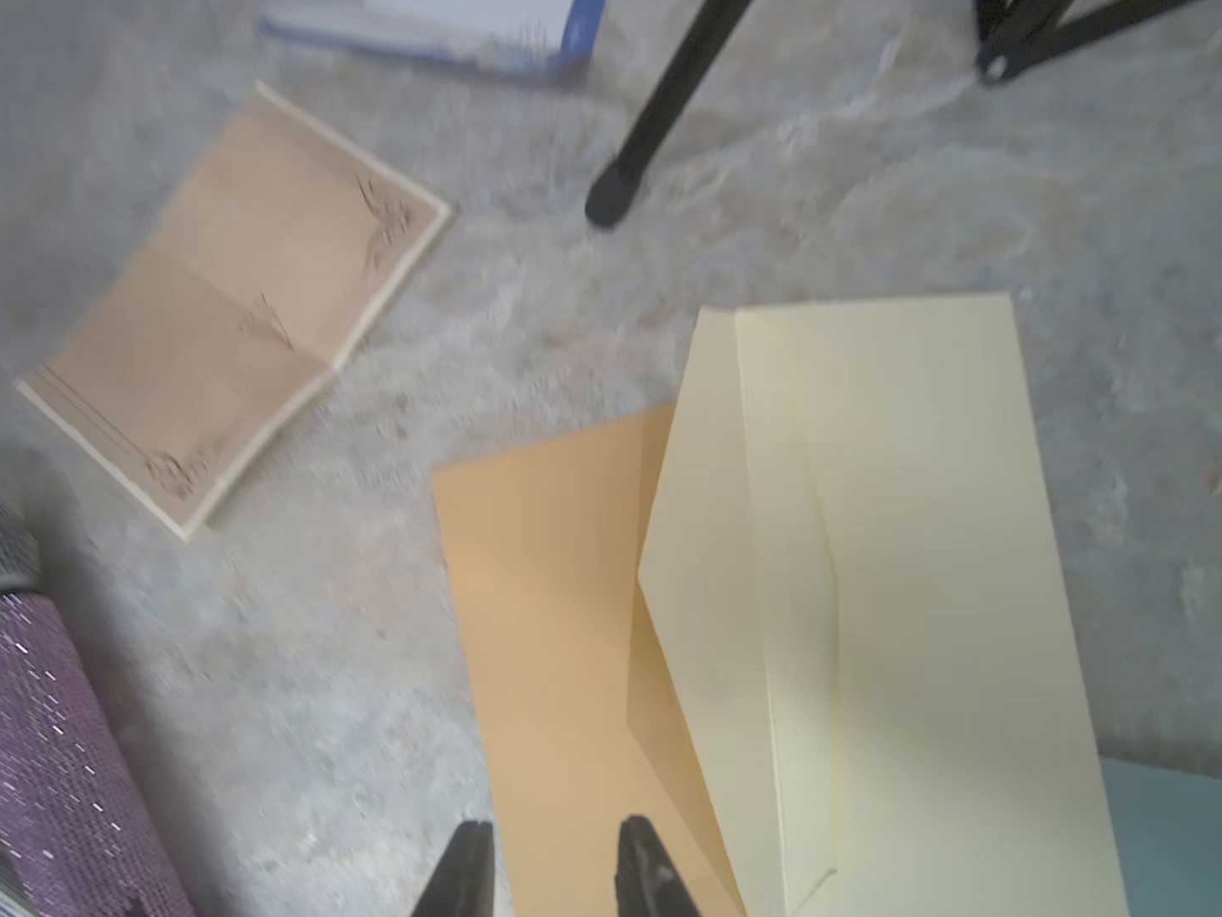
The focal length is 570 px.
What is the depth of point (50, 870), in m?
0.204
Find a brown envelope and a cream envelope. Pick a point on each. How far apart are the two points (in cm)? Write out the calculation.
Brown envelope: at (544, 512), depth ~ 24.5 cm
Cream envelope: at (852, 575), depth ~ 22.7 cm
Difference across the image ~ 12.7 cm
Depth difference = 24.5 - 22.7 = 1.8 cm
Distance = sqrt(difference across the image**2 + depth difference**2) = sqrt(12.7**2 + 1.8**2) = 12.8 cm
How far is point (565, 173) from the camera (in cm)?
27.3
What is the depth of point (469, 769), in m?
0.229
